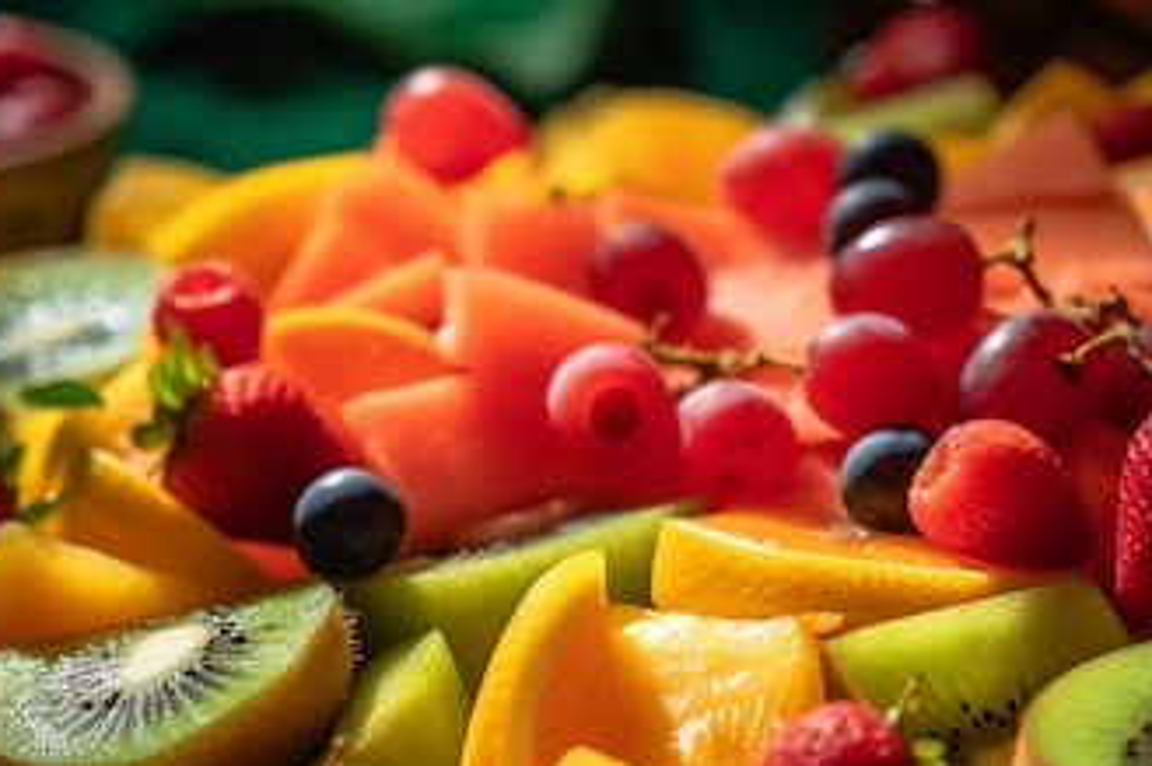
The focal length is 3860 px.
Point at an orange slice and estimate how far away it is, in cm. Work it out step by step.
Position in the image: (807, 568)
Opposite edges: (656, 561), (1041, 578)
Size in pixels = √((1041 - 656)² + (578 - 561)²) = 385 px
Physical size ≈ 5.2 cm
Distance from the camera = focal length × physical size / size in pixels = 3860 × 5.2 / 385 = 52.1 cm
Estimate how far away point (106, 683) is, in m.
0.518
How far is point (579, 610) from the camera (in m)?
0.509
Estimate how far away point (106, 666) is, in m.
0.524
